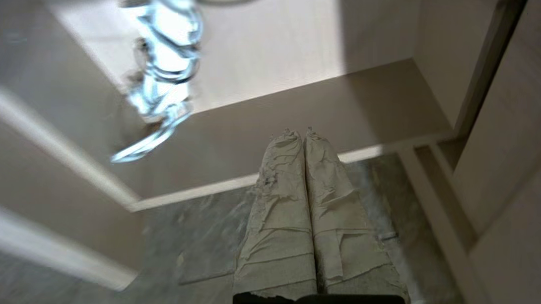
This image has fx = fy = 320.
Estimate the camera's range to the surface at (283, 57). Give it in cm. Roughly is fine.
Somewhere near 40 cm.

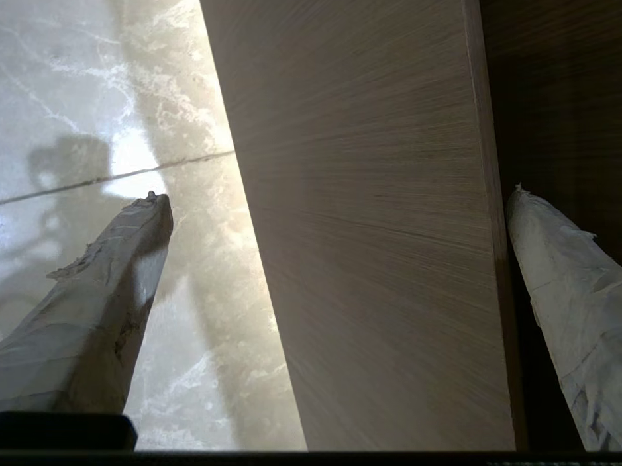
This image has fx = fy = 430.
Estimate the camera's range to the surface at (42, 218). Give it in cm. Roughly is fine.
Somewhere near 45 cm.

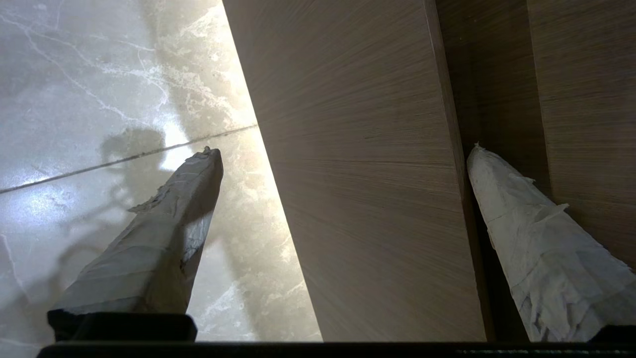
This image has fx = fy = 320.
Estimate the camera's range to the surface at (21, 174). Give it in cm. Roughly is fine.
Somewhere near 41 cm.

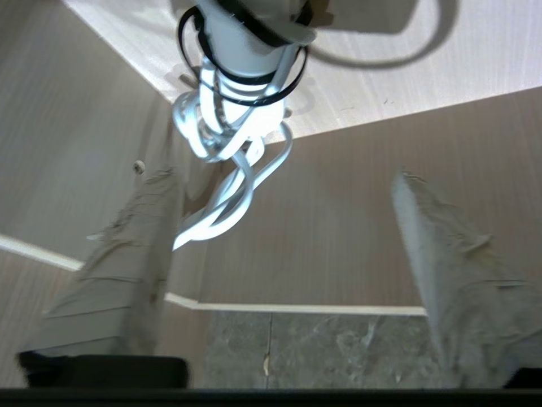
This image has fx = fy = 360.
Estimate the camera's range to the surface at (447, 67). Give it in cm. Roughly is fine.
Somewhere near 21 cm.

